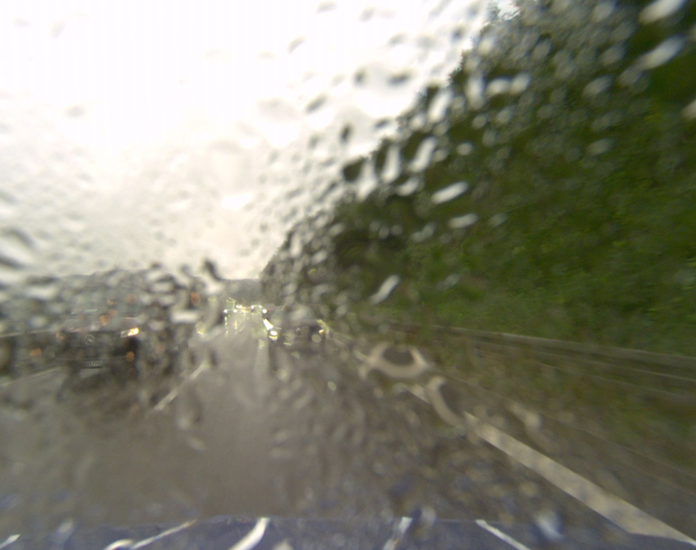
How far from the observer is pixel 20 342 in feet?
33.4

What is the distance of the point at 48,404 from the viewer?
6.38m

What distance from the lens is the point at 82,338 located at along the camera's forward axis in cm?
776

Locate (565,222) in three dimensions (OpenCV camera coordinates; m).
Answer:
(6.55, -1.55, 14.99)

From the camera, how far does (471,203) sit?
24206mm

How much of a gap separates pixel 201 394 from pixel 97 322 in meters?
3.19

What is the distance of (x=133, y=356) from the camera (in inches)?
316

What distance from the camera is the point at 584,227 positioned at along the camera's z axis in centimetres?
1268

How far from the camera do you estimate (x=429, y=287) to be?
22064 millimetres

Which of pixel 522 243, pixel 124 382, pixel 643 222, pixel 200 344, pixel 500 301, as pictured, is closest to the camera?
pixel 124 382

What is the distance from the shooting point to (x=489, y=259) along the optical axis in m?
16.6

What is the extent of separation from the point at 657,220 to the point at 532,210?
682 cm

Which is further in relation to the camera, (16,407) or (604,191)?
(604,191)

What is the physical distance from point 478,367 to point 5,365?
37.5ft

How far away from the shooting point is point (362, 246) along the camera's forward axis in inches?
2500

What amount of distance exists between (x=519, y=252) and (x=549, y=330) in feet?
11.3

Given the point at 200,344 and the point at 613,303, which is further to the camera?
the point at 200,344

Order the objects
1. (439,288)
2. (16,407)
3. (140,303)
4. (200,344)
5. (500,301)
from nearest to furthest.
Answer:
(16,407) < (140,303) < (500,301) < (200,344) < (439,288)

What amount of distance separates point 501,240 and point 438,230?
54.7 ft

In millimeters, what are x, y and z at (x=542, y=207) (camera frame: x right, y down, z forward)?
(6150, -2151, 15661)

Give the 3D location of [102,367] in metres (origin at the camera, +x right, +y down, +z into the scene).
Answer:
(-5.02, 1.87, 7.62)

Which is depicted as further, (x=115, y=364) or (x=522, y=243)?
(x=522, y=243)

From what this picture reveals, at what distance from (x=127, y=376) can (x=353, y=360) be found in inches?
232
